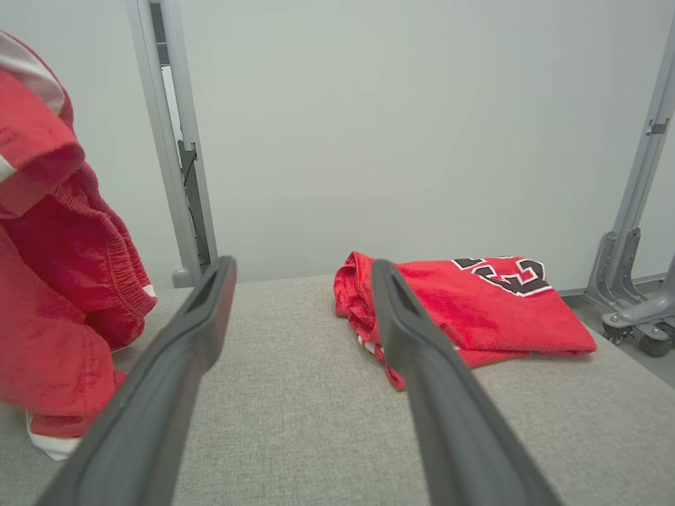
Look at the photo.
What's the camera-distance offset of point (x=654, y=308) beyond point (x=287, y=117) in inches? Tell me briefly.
Just about 5.8 inches.

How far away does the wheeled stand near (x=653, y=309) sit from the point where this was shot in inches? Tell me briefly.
About 31.3 inches from the camera.

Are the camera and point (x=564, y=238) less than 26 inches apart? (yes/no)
No

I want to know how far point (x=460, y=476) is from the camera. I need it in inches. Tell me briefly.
Maybe 2.1 inches.

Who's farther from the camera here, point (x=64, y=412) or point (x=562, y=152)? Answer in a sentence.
It's point (x=562, y=152).

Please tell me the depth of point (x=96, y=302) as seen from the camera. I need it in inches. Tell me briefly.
Roughly 8.9 inches.

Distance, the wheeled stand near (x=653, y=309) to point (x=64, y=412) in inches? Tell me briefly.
Around 42.4 inches.

